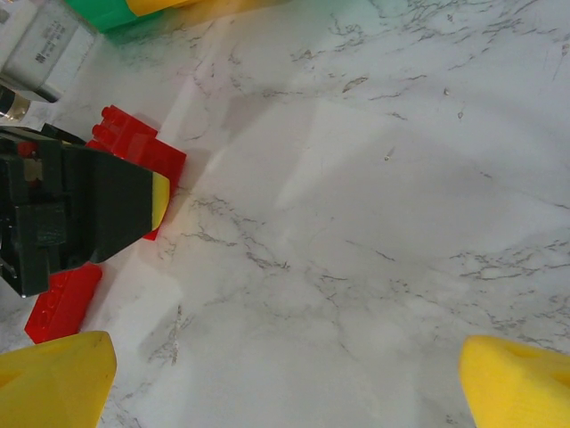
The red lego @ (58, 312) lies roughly 22.2 cm from the fingertips.
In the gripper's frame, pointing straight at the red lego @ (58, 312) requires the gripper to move down.
